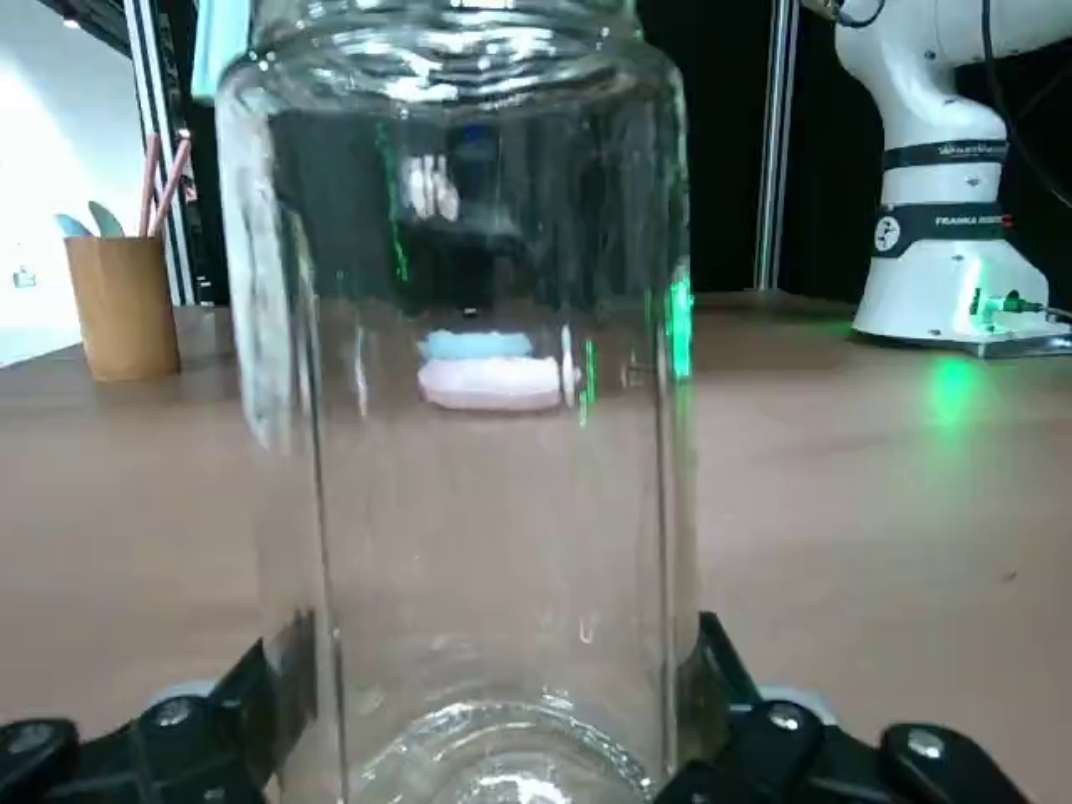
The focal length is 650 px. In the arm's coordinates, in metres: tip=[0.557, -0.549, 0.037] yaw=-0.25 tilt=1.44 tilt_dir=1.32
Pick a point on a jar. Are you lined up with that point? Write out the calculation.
Jar: at (456, 196)
Where the gripper would land if lowered straight down: (511, 756)
Error right in the picture ≈ -0.001 m
Error up in the picture ≈ -0.032 m (as if seen from straight overhead; perspective puts the point's pixel above the landing spot)
Picture right, in the arm's axes = (cos(yaw), sin(yaw)) = (cos(-0.25), sin(-0.25)) = (0.969, -0.247)
Picture up, in the arm's axes = (-sin(yaw), cos(yaw)) = (0.247, 0.969)
Move = error right × picture right + error up × picture up = -0.001 × (0.969, -0.247) + (-0.032) × (0.247, 0.969) = (-0.009, -0.031) m
New position = tip + move = (0.557, -0.549) + (-0.009, -0.031) = (0.548, -0.580) m
Length of the move = √((-0.009)² + (-0.031)²) = 0.032 m
Lined up (within 0.02 m)? 0.032 ≥ 0.02, so no
